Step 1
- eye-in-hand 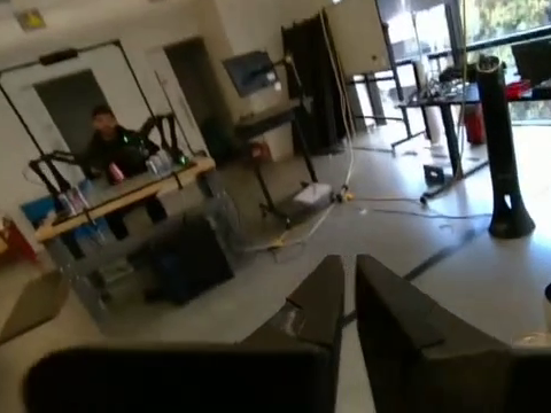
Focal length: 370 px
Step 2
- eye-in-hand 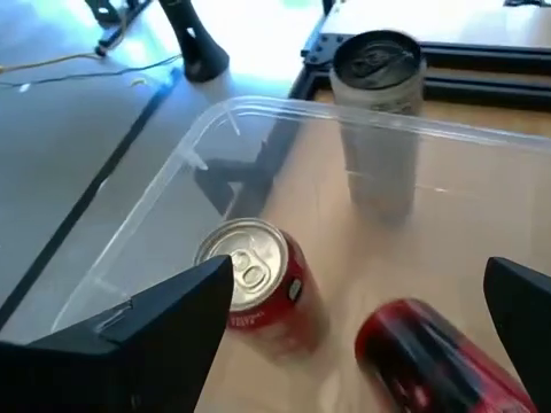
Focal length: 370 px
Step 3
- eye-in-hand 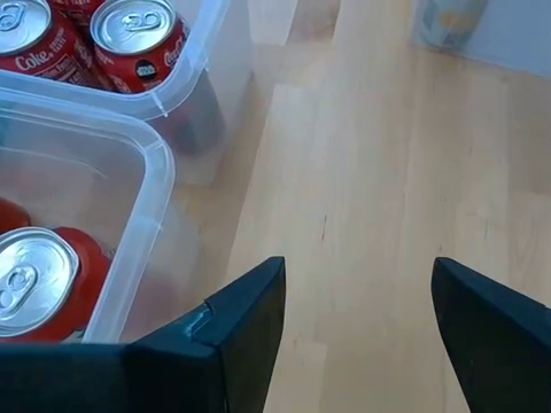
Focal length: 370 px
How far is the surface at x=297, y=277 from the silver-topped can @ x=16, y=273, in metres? 0.19 metres
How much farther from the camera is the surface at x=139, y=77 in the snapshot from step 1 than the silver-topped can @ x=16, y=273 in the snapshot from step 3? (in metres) 4.51 metres
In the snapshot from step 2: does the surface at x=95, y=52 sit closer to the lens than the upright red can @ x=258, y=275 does no
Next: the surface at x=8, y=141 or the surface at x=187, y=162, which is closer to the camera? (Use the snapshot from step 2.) the surface at x=187, y=162
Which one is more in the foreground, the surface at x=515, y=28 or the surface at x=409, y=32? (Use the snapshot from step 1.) the surface at x=515, y=28
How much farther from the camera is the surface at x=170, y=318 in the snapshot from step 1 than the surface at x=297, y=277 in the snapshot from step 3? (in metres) 2.50 metres
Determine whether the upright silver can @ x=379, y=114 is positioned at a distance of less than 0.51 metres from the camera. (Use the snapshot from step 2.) yes
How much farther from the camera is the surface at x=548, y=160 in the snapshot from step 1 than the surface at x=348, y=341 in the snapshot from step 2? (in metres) 2.44 metres
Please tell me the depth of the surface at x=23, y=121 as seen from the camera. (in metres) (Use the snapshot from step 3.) 0.20 metres
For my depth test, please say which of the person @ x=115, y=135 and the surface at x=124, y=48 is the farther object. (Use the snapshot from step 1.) the surface at x=124, y=48
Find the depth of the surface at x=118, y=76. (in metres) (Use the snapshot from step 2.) 2.23 metres
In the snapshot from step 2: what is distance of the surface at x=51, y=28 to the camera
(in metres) 2.77 metres
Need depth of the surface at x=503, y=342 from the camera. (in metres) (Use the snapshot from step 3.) 0.06 metres
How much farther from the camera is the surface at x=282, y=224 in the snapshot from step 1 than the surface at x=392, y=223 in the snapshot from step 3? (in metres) 3.27 metres
